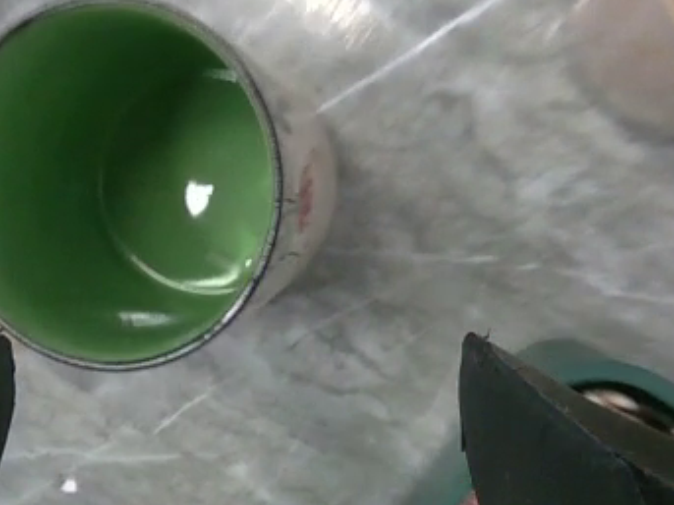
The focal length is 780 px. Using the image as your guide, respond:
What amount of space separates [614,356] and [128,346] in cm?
18.4

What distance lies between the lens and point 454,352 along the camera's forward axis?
308 millimetres

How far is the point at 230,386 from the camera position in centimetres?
32.0

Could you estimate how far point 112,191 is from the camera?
1.018 feet

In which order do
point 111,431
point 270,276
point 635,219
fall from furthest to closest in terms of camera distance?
point 111,431, point 635,219, point 270,276

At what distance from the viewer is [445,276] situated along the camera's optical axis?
1.003ft

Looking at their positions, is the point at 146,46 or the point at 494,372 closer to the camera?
the point at 494,372

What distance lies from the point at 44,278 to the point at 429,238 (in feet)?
0.477

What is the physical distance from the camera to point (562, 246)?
29.9 centimetres

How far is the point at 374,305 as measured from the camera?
1.017 ft

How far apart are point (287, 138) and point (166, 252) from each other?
0.122 meters

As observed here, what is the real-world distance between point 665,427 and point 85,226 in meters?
0.208

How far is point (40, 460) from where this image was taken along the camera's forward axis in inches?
13.19

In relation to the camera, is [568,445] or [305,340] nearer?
[568,445]

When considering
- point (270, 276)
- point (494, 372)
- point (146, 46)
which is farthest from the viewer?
point (146, 46)

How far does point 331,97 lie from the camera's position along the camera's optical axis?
30.4 cm

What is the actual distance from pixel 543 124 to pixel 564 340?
0.268 ft

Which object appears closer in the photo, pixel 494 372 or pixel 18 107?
pixel 494 372

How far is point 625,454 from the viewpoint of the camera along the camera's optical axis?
9.0 cm

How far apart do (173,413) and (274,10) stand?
172 mm

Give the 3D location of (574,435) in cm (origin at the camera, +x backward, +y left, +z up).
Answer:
(-9.6, -2.9, -2.2)

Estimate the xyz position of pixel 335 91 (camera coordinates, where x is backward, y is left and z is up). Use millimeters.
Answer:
(-304, 1, 63)

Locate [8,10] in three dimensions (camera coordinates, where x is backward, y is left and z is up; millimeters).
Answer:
(-316, 140, 103)
